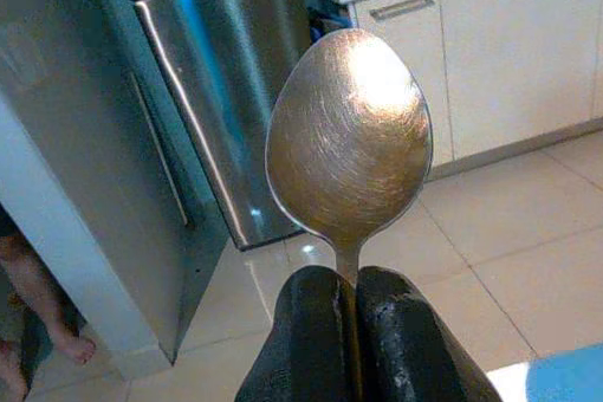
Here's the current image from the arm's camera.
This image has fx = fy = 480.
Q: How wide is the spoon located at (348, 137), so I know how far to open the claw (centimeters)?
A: 4.5 centimeters.
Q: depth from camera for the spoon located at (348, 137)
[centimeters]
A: 12.2 centimeters.
